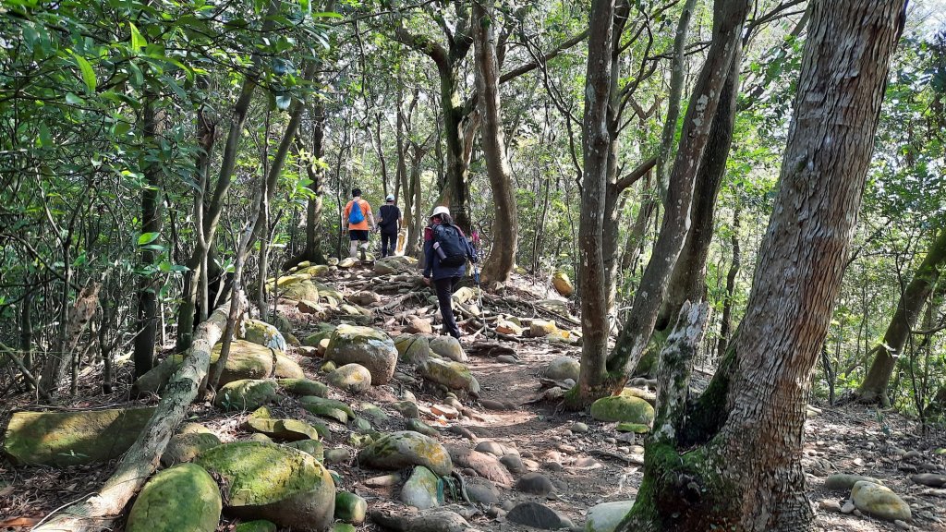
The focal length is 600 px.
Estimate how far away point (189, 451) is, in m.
3.736
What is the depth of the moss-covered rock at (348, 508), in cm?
369.3
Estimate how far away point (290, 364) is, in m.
5.969
